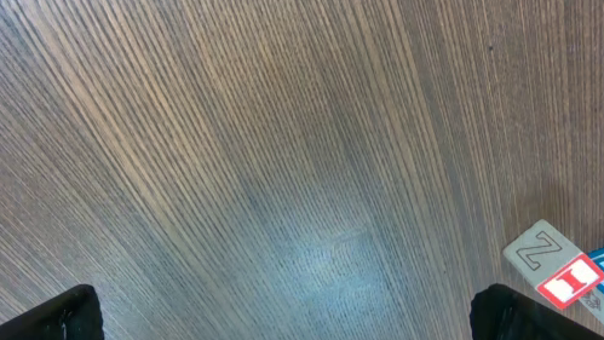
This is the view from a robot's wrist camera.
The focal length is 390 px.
nearer the camera, the surface at <328, 80> or the surface at <462, 283> = surface at <328, 80>
which nearer the surface at <155, 24> vs the surface at <86, 170> = surface at <155, 24>
depth order the surface at <180, 194> vs the surface at <459, 268> - farther = surface at <459, 268>
measured depth of the surface at <34, 55> (millimeters) = 148
estimated 3D distance, the surface at <328, 80> to the surface at <180, 194> (millimeters) = 86
